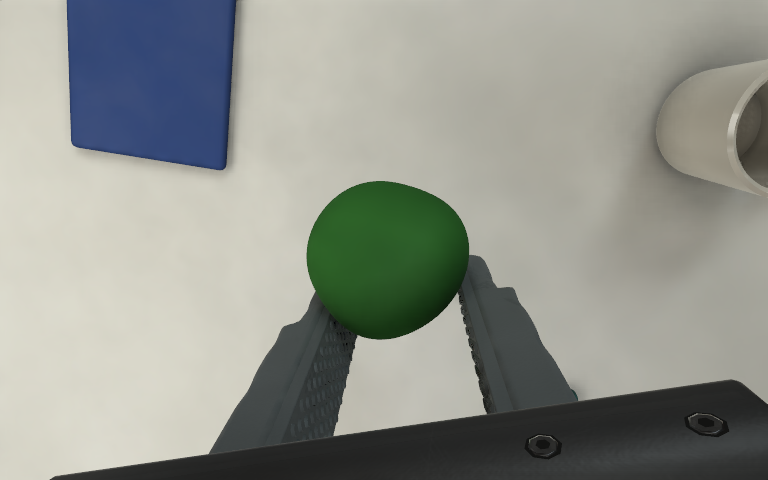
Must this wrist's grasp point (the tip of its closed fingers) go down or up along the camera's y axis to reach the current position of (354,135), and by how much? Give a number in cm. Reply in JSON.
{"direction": "up", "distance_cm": 8.8}

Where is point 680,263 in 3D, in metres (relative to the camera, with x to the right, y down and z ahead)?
(0.193, 0.015, 0.306)

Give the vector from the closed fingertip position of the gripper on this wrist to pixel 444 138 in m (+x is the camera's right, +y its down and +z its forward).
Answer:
(0.030, -0.085, 0.108)

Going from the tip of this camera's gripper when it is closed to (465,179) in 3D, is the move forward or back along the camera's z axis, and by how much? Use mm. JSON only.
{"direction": "forward", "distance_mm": 114}

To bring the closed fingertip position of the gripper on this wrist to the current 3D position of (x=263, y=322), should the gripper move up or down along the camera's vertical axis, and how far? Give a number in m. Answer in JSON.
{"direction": "down", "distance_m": 0.036}

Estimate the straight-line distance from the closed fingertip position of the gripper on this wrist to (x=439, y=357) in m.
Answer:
0.164

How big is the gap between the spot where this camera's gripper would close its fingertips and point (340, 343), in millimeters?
38

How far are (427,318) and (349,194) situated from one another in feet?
0.147

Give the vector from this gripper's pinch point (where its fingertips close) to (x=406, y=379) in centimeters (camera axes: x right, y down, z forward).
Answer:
(0.8, 7.9, 15.5)

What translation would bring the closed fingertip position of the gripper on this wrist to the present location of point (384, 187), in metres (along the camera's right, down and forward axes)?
(-0.008, -0.038, -0.041)

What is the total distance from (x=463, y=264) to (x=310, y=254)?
0.156 ft

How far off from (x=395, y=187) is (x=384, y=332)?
4.4 cm

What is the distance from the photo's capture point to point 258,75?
28.8cm

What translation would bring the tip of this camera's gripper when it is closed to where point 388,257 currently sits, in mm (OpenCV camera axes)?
(-7, -17, -55)

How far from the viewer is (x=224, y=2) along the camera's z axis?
27.0 cm

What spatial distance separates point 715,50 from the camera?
0.271 m

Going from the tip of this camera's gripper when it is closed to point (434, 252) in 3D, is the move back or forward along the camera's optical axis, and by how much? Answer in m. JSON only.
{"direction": "back", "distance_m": 0.054}

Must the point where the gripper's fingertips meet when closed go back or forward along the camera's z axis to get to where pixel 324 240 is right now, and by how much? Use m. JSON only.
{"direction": "back", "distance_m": 0.043}

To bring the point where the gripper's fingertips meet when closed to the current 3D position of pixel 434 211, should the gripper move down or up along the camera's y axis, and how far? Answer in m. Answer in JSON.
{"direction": "up", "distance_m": 0.030}

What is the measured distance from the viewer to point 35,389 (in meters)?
0.358
